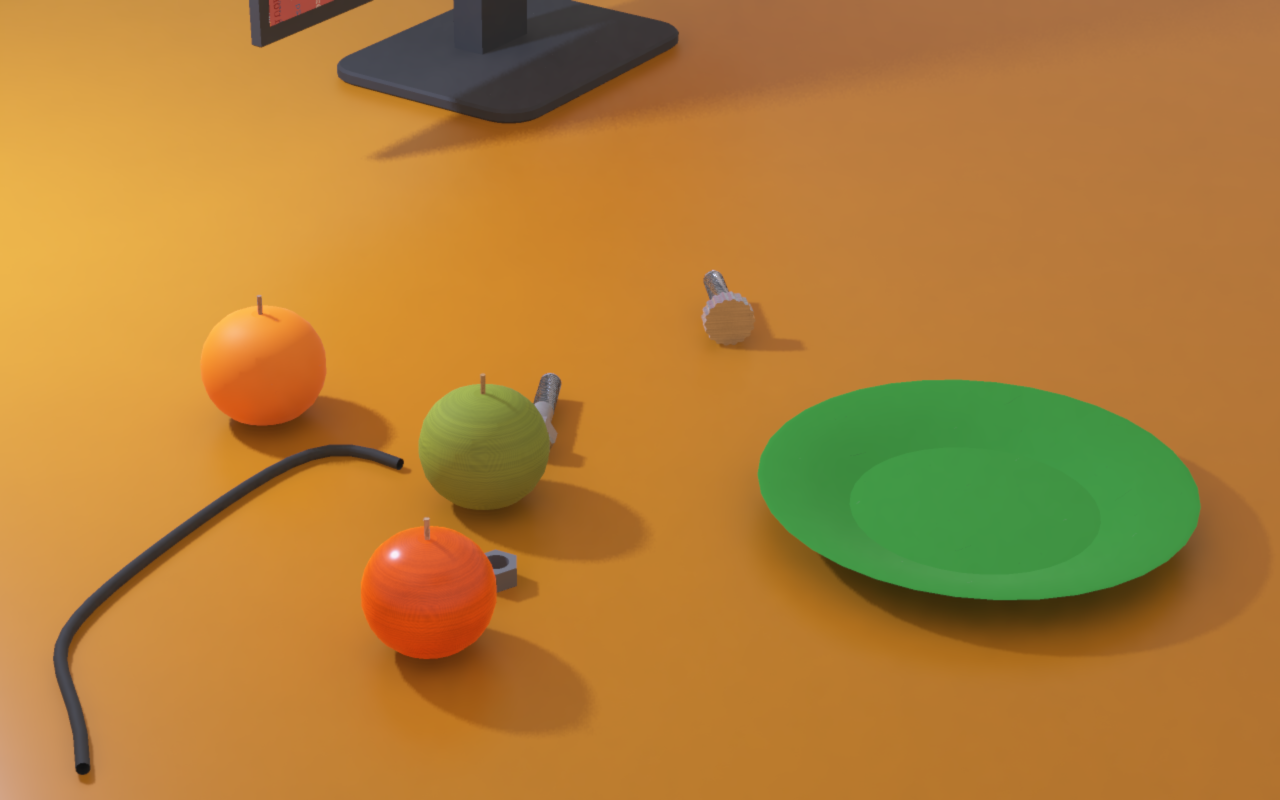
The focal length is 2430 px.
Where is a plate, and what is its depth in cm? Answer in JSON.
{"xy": [979, 489], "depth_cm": 121.3}
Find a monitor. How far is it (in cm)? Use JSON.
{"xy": [485, 52], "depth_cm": 174.1}
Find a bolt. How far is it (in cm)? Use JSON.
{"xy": [725, 312], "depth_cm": 134.9}
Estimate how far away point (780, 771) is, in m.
1.012
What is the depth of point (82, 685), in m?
1.060
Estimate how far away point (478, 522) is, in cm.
118.6
